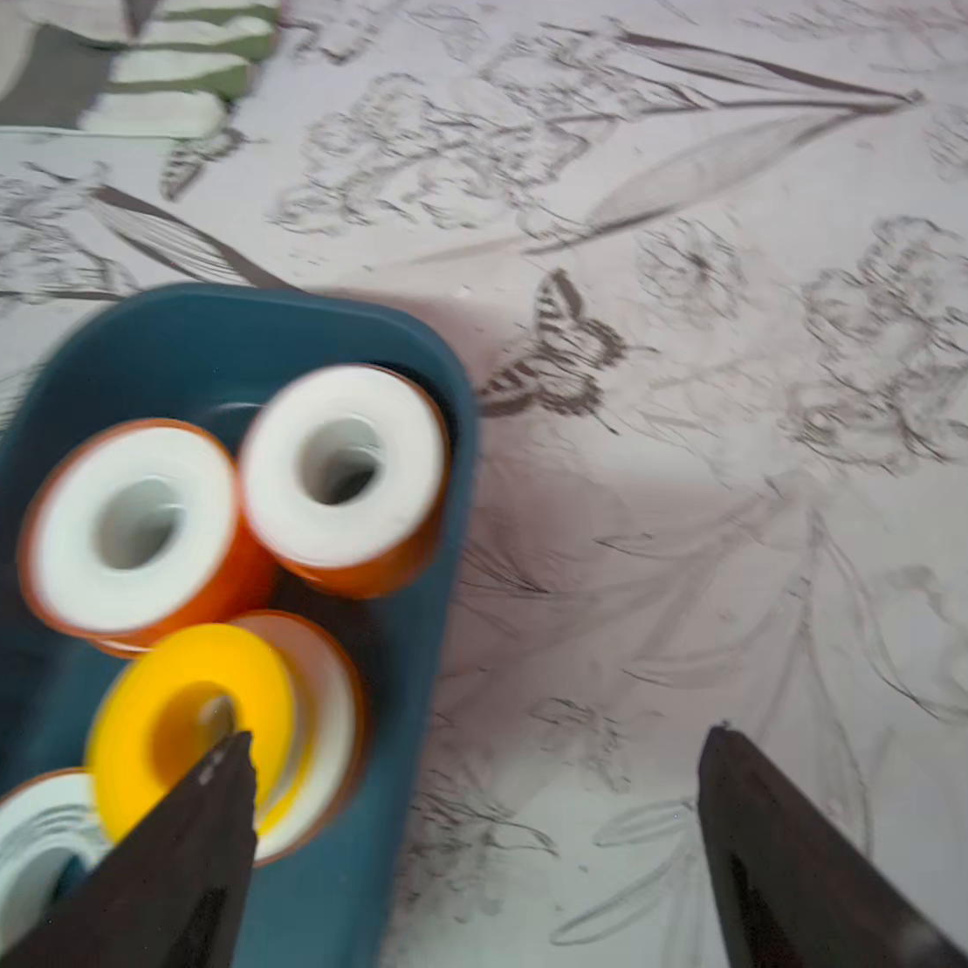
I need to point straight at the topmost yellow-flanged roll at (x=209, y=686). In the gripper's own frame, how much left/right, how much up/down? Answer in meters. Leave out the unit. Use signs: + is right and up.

-0.082, -0.055

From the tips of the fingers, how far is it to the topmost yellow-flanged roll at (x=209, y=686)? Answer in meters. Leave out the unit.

0.118

